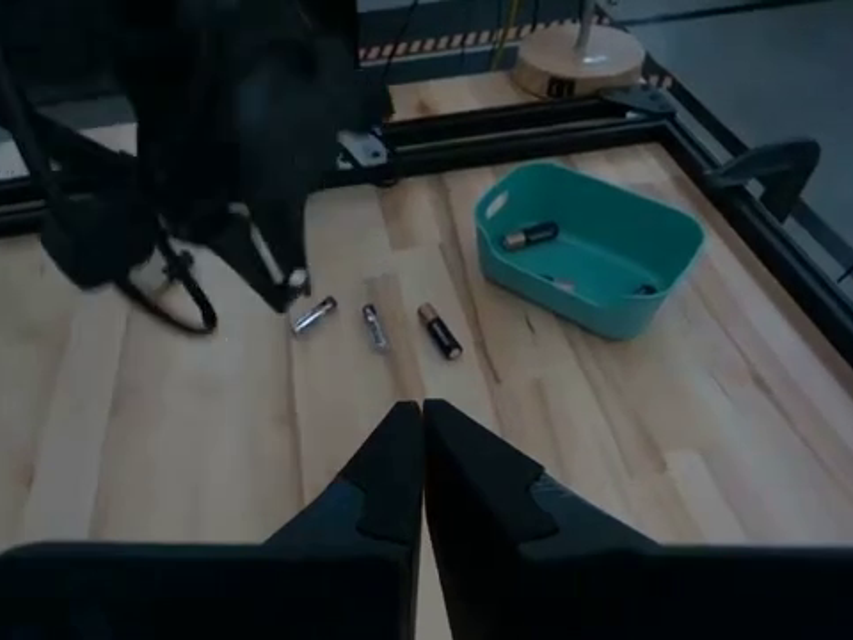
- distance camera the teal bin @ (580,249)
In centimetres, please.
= 48.8
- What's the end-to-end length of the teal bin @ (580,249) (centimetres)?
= 16.3
